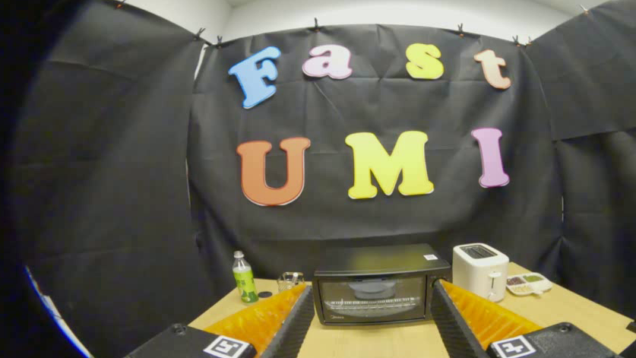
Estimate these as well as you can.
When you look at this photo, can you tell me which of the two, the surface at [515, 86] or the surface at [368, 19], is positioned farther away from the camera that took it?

the surface at [368, 19]

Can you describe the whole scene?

A light wooden table holds a black countertop oven in the middle, with a green-labelled bottle and a clear glass to its left and a white toaster to its right. Behind it hangs a black cloth with large colorful letters reading "Fast UMI". Two gripper fingers with orange inner surfaces reach in from the bottom of the view, with black-and-white square markers near their bases.

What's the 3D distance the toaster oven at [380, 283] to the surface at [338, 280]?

3.9 inches

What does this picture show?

It shows a gripper's view of a wooden table with a black oven, a white toaster and a green bottle on it, in front of a black curtain with colorful letters.

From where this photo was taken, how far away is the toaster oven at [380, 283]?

19.9 inches

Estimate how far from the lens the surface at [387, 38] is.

40.4 inches

